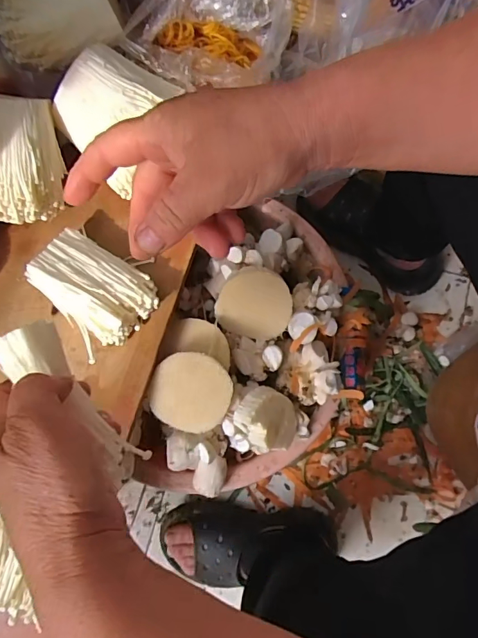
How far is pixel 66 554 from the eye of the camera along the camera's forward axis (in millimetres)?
208

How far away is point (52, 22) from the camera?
41.0 cm

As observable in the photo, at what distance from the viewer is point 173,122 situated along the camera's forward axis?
0.736 feet

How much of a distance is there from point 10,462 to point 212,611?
12.3cm

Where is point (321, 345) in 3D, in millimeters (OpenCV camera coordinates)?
(96, 31, 508)

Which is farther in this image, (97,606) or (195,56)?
(195,56)

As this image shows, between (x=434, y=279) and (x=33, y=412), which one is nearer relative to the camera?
(x=33, y=412)

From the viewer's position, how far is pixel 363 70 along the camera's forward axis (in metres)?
0.219

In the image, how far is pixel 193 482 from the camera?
0.518m

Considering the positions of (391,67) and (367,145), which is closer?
(391,67)

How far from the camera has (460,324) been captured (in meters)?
0.715

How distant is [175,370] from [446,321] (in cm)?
48.2

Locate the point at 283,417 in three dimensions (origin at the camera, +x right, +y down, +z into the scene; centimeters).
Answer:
(4.9, 10.9, 49.1)

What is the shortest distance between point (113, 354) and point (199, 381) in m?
0.092

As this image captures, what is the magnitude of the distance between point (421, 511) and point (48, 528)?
2.022 feet

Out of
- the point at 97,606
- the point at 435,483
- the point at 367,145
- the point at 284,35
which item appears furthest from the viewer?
the point at 435,483

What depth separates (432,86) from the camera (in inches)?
8.83

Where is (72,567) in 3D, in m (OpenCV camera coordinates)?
(-0.075, 0.111, 0.205)

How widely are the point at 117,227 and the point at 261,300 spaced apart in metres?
0.172

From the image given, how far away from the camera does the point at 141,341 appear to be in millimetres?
462

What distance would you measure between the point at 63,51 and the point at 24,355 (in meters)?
0.331

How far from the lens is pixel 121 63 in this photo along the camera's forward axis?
403 mm

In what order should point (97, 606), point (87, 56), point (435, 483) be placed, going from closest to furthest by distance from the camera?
point (97, 606), point (87, 56), point (435, 483)
